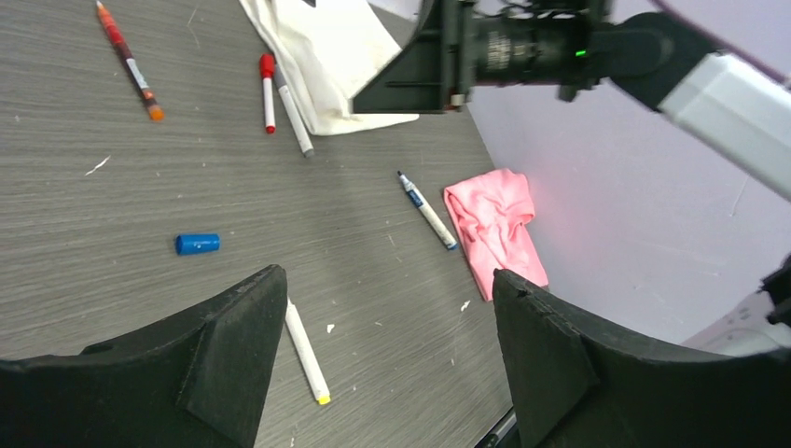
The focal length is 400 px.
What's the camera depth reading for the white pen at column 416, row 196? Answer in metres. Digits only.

0.571

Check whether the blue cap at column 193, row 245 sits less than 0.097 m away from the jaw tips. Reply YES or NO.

NO

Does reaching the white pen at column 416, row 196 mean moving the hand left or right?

right

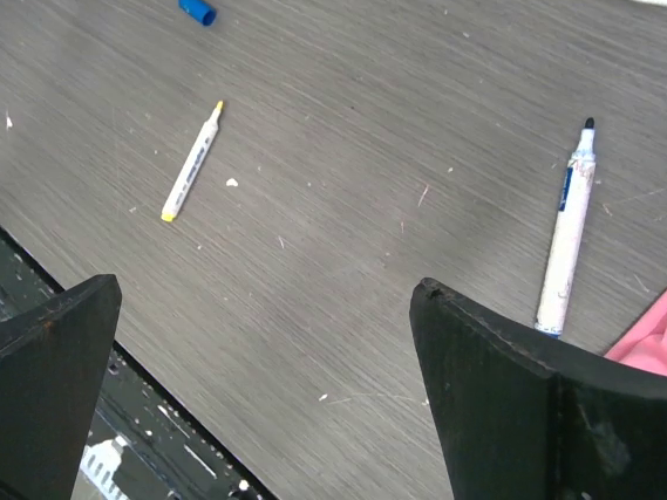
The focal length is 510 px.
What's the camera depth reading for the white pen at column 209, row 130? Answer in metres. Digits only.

0.420

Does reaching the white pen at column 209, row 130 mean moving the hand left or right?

left

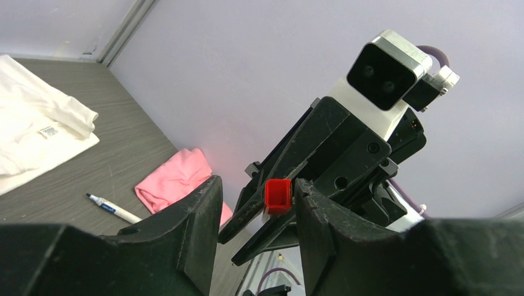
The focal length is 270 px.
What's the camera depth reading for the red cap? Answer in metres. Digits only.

0.126

